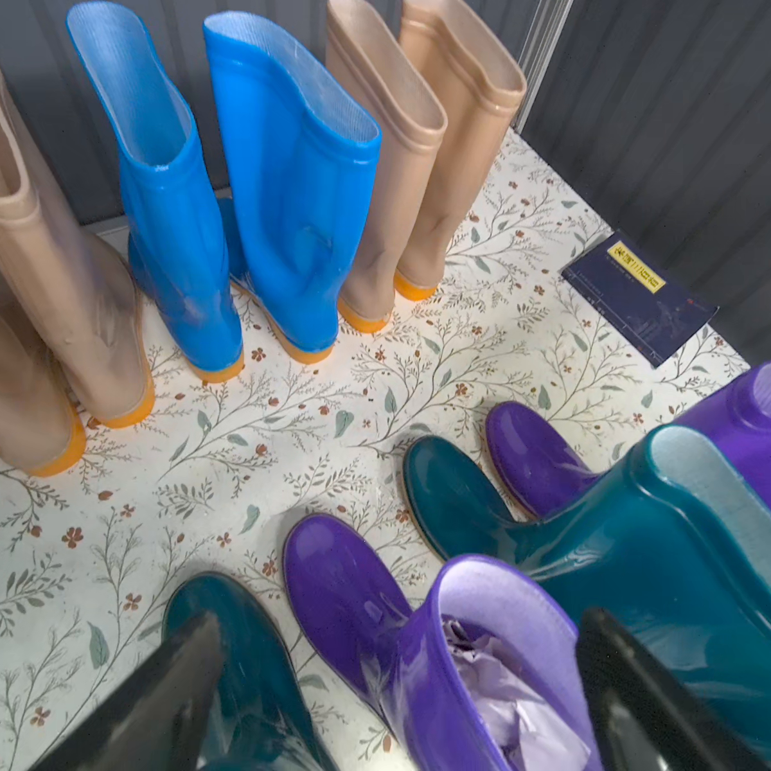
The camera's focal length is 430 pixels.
Viewing this photo on a small screen that starts at the top and scrolls down, which of the bright blue rain boot at <302, 140> or the glossy dark teal rubber boot at <260, 726> comes into view last?
Answer:
The glossy dark teal rubber boot.
Suppose the picture is drawn on a screen starting at its bottom row. Which shows up first, the bright blue rain boot at <302, 140> or the glossy dark teal rubber boot at <260, 726>?
Answer:
The glossy dark teal rubber boot.
Gripper yanks the glossy dark teal rubber boot at <260, 726> sideways, camera view: which way does it go, right or left?
Answer:
Right.
